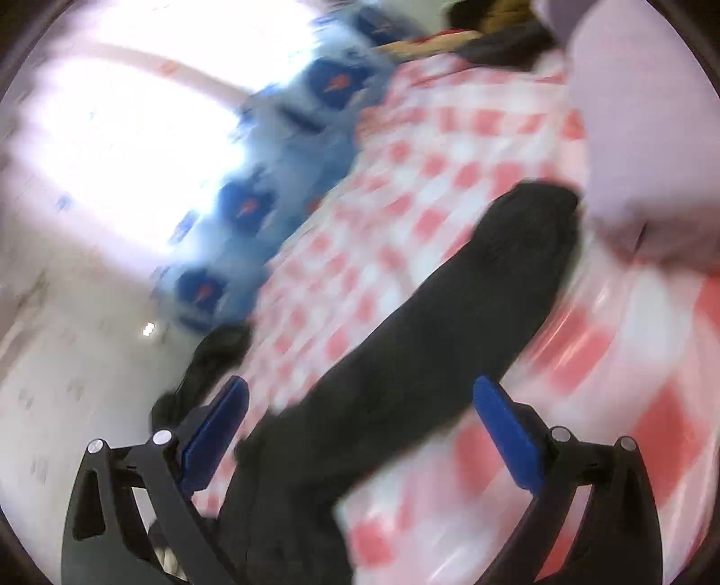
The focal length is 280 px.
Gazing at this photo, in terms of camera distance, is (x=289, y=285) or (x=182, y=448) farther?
(x=289, y=285)

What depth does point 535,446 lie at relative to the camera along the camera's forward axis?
6.1 cm

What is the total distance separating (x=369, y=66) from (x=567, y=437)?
1.139 meters

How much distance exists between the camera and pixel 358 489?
28.8 centimetres

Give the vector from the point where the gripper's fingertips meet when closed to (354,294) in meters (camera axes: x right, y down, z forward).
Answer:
(-0.014, -0.051, 0.396)

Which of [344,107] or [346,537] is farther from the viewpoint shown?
[344,107]

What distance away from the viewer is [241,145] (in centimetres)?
80.3

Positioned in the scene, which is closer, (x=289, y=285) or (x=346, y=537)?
(x=346, y=537)

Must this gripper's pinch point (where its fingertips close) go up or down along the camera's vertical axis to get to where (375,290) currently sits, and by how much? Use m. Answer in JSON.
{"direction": "up", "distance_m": 0.057}

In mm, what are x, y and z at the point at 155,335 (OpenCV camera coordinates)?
(-1093, 175, 1161)

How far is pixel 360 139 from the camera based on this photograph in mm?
912

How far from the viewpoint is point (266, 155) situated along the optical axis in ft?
2.789

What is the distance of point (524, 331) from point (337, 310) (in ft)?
1.329

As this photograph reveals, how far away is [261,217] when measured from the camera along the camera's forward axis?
0.969m

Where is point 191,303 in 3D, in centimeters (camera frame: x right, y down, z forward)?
(-73.4, 0.7, 103.2)

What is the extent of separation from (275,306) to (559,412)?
32.86 inches

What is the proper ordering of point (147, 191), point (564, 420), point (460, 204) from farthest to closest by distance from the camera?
point (147, 191) → point (460, 204) → point (564, 420)

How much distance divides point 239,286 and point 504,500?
1152 mm

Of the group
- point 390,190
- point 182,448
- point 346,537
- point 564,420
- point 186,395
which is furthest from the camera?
point 186,395

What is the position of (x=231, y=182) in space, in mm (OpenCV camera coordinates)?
(-474, -436, 868)

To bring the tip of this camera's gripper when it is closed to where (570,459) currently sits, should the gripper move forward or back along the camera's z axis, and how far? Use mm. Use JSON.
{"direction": "back", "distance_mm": 78}

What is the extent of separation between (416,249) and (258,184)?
752 millimetres

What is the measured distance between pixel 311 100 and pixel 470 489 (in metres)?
1.094

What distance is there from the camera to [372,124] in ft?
2.877

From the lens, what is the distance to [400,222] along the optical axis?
0.481 metres

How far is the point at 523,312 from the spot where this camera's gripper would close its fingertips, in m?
0.162

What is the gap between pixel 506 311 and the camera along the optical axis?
0.726 feet
